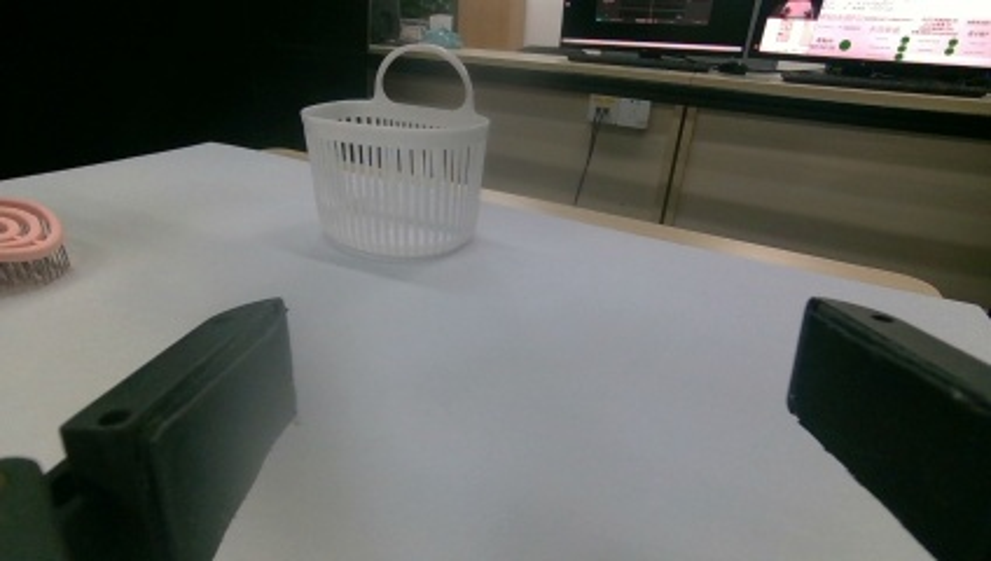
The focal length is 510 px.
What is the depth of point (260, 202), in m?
0.464
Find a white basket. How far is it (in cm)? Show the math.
Position in the image: (398, 155)
Edges: (313, 168), (485, 139)
Span in pixels = sqrt((485 - 313)^2 + (168 - 139)^2) = 174 px
Real span: about 12.4 cm
Distance from the camera = focal length * real span / span in pixels = 510 * 12.4 / 174 = 36.3 cm
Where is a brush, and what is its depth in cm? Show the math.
Position in the image: (31, 251)
Edges: (35, 204), (35, 284)
Span in pixels = 284 - 204 = 80 px
Real span: about 5.1 cm
Distance from the camera = focal length * real span / span in pixels = 510 * 5.1 / 80 = 32.5 cm
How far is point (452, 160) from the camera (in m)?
0.351
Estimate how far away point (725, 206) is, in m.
1.445
